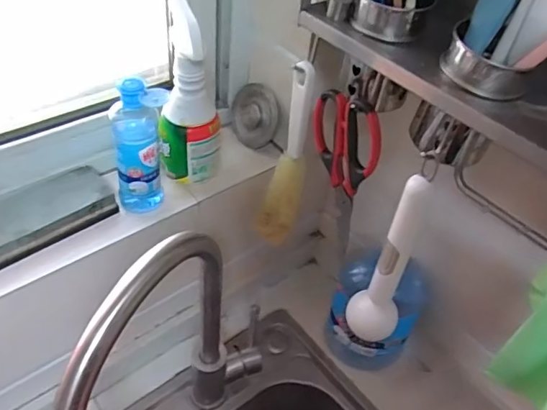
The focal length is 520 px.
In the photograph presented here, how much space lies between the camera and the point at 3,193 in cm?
58.3

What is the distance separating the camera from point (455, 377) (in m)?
0.768

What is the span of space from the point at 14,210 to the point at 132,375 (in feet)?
0.953

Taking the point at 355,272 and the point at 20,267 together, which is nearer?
the point at 20,267

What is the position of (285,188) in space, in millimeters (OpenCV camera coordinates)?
(15, -20, 657)

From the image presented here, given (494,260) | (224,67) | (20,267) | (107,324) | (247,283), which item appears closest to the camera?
(107,324)

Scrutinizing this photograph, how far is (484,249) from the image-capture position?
25.30 inches

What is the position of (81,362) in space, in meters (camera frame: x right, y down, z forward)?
(-0.132, 0.109, 0.361)

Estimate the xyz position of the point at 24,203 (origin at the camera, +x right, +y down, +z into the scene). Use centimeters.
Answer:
(-26.9, -0.1, 56.5)

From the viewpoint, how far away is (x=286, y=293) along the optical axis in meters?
0.920

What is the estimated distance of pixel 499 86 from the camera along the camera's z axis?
44.6cm

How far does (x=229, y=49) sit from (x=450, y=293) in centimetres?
45.1

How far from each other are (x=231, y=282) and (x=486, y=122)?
0.477m

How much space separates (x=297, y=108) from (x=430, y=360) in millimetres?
461

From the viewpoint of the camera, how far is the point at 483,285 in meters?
0.676

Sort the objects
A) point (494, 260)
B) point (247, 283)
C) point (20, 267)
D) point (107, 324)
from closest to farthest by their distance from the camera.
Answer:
point (107, 324), point (20, 267), point (494, 260), point (247, 283)

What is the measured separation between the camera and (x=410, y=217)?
503 mm

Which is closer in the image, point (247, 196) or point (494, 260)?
point (494, 260)

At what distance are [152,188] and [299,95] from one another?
0.199 metres

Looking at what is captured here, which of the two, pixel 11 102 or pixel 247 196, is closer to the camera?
pixel 11 102

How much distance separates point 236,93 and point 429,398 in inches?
21.74

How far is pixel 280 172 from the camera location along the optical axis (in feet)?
2.128

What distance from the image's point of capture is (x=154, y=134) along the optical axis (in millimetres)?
542
